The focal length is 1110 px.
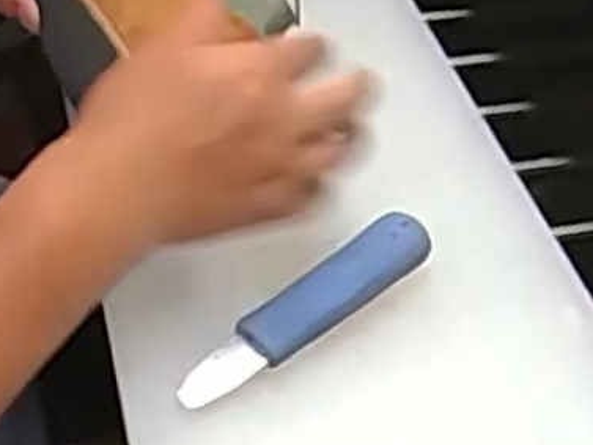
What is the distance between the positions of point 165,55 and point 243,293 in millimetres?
113

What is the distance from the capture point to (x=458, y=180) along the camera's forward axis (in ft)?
1.943

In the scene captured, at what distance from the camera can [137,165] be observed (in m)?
0.473

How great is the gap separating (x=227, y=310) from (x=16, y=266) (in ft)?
0.351

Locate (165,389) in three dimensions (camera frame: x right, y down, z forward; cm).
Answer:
(-6.0, 7.6, 50.3)

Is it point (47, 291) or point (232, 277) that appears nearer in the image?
point (47, 291)

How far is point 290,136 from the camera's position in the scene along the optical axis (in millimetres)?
512

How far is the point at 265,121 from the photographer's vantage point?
1.633ft

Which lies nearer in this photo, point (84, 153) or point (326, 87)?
point (84, 153)

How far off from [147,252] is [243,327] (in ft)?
0.203

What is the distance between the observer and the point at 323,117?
20.81 inches

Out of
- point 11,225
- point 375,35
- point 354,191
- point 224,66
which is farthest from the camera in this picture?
point 375,35

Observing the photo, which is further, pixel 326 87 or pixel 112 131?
pixel 326 87

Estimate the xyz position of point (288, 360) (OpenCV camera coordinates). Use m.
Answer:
(-0.004, 0.066, 0.521)

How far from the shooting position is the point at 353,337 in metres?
0.539

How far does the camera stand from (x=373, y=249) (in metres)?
0.557

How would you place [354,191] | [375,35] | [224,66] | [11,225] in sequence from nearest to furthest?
1. [11,225]
2. [224,66]
3. [354,191]
4. [375,35]

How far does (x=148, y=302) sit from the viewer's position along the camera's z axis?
0.484m

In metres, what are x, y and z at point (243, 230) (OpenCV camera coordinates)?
(-0.025, 0.004, 0.513)

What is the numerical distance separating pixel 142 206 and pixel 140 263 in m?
0.025

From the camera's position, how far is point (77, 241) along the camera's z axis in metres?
0.465

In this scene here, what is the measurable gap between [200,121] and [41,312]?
10.5cm

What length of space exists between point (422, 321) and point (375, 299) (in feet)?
0.095
